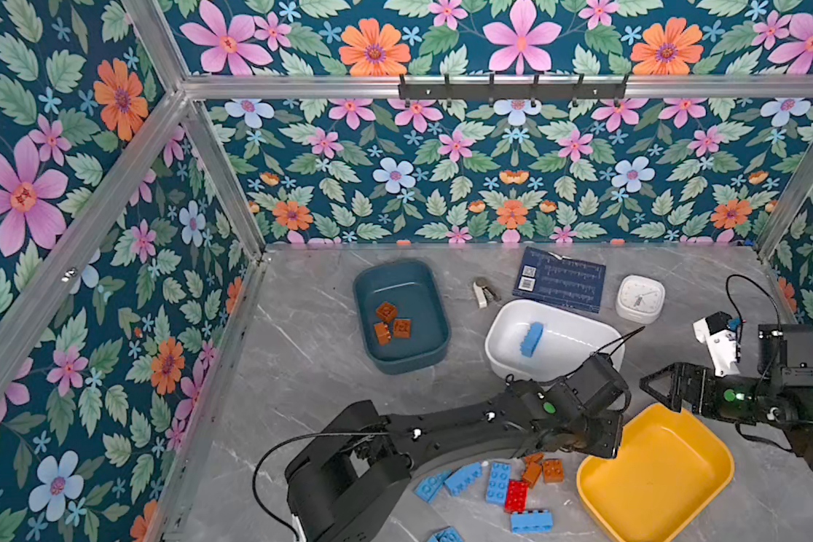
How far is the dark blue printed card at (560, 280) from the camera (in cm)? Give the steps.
Opposite edges: (519, 270), (601, 289)
Actual size ≈ 18.1 cm
Size in pixels = sqrt((601 - 519)^2 + (289 - 270)^2) = 84 px
Focal length ≈ 530 px
Distance = focal length * actual size / size in pixels = 530 * 18.1 / 84 = 114.2 cm
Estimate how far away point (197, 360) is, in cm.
104.1
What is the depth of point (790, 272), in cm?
117.9
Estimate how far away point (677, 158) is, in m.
1.084
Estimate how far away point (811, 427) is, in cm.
55.1
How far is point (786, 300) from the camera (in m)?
1.180
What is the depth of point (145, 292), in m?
0.887
